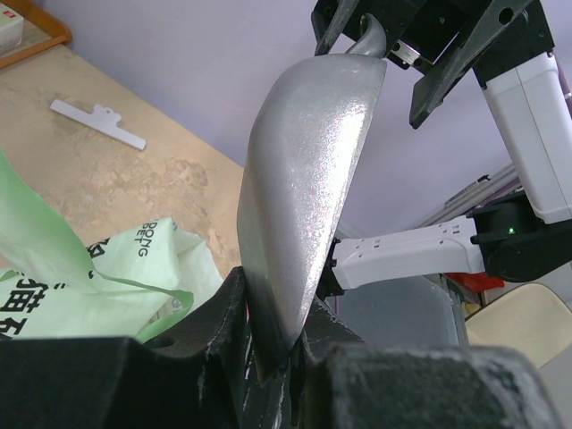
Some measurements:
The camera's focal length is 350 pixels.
Prompt: What's the distance from my viewpoint to the point at (158, 301) (inches)? Round it.
Response: 9

Prompt: Which lies at the greater depth: the point at (380, 231) or the point at (538, 323)?
Response: point at (538, 323)

Prompt: Would you say the point at (556, 181) sits under 20 inches away from the camera?
Response: yes

Prompt: Calculate the distance from the point at (403, 107) to the point at (538, 323). Use inches. Round it.
Response: 56

Prompt: What's nearer the camera in this picture, the point at (210, 275) or the point at (403, 107)?
Response: point at (210, 275)

